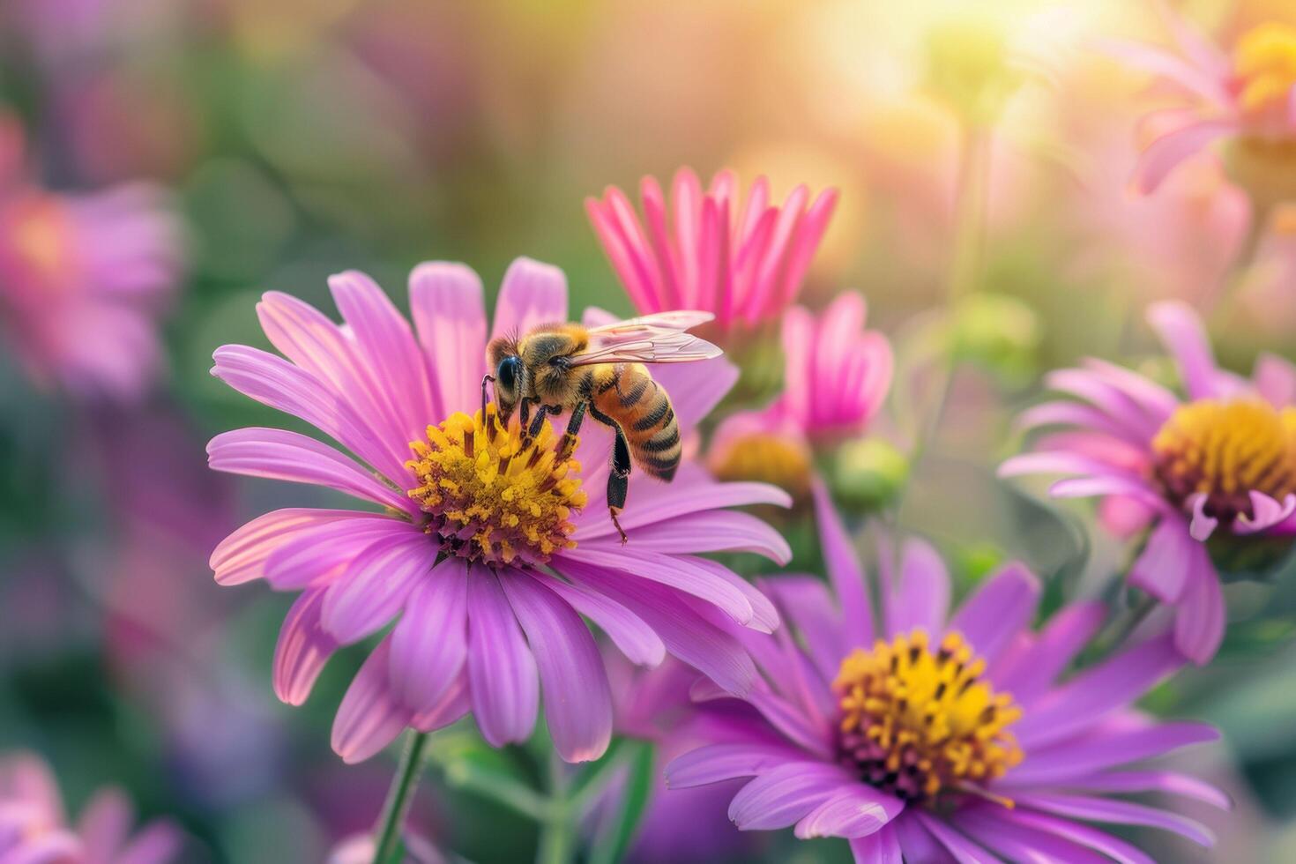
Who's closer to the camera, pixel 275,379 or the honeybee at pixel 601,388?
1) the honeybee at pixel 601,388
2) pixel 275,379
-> 2)
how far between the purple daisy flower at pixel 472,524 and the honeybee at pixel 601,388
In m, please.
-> 0.019m
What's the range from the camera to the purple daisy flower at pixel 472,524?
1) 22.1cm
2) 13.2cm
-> 2)
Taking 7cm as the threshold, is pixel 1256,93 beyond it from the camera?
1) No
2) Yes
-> 2)
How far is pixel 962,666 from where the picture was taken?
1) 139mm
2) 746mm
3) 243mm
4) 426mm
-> 1)
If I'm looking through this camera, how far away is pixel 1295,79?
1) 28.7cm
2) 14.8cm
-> 2)
